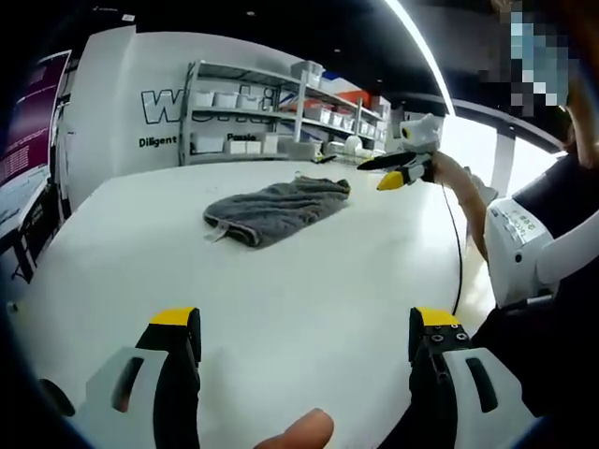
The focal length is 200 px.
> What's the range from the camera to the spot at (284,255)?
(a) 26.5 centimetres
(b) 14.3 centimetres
(a)
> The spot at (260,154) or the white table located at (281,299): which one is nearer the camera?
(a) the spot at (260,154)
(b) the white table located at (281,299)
(b)
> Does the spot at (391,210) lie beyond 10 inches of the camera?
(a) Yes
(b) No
(a)
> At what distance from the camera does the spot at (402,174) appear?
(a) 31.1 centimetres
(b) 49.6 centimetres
(a)
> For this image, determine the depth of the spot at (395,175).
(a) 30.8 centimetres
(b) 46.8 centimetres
(a)
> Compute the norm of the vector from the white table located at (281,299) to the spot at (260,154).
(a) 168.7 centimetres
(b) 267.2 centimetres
(b)
